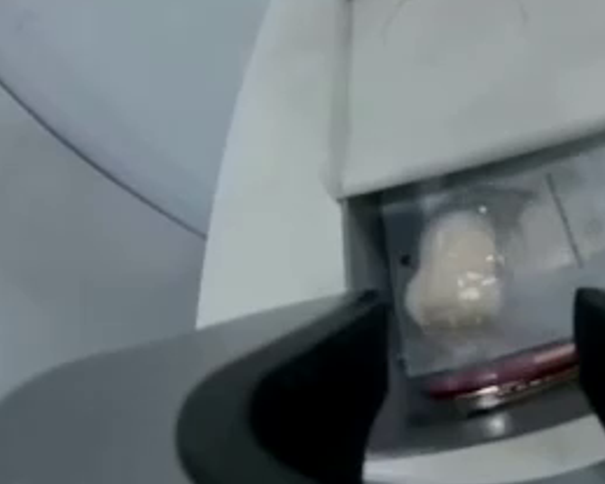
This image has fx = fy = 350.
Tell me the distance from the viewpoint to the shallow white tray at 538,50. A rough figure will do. Around 5 inches
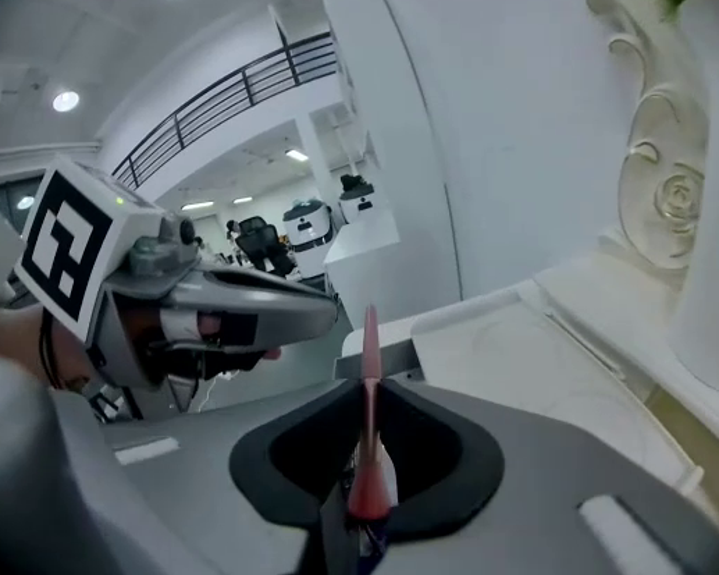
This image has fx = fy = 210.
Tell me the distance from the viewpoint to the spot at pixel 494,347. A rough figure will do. Around 7 inches
